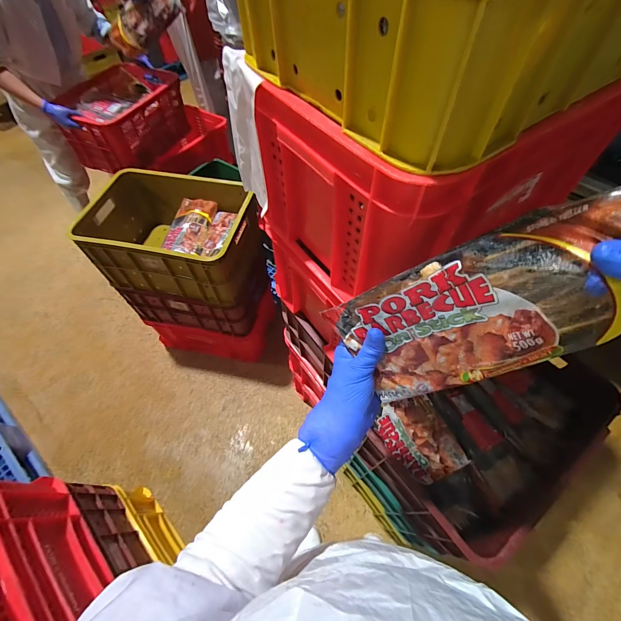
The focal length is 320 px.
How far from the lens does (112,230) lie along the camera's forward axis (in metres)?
1.159

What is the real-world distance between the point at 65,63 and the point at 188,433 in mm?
1695

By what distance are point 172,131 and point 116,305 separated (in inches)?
37.13

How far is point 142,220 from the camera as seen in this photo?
125.5 cm

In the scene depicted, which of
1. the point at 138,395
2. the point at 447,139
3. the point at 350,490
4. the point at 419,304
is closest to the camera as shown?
the point at 447,139

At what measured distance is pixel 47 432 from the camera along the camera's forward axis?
136.2cm

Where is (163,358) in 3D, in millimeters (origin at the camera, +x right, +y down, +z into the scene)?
(-722, 233, 1550)

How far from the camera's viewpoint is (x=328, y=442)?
1.154 ft

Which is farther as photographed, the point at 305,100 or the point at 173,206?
the point at 173,206

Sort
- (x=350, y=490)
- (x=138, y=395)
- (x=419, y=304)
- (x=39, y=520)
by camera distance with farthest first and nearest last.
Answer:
(x=138, y=395) → (x=350, y=490) → (x=39, y=520) → (x=419, y=304)

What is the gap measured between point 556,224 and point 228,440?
136.8 centimetres

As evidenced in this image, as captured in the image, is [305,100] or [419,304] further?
[305,100]

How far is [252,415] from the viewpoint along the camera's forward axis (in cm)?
139.6

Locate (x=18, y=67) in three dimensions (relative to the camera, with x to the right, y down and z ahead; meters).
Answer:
(-1.128, -0.938, 1.223)

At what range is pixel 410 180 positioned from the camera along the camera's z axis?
0.280 m

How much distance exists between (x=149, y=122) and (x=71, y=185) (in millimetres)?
620

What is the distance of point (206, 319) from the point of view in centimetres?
125.4

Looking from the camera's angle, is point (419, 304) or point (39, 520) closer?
point (419, 304)

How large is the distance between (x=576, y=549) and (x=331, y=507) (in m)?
0.880

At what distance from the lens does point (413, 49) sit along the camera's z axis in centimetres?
22.5

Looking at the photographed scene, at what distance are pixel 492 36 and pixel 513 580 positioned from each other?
1496 millimetres

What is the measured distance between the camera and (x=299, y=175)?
1.542 ft

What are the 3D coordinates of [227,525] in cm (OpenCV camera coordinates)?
(-8.9, 23.0, 33.8)
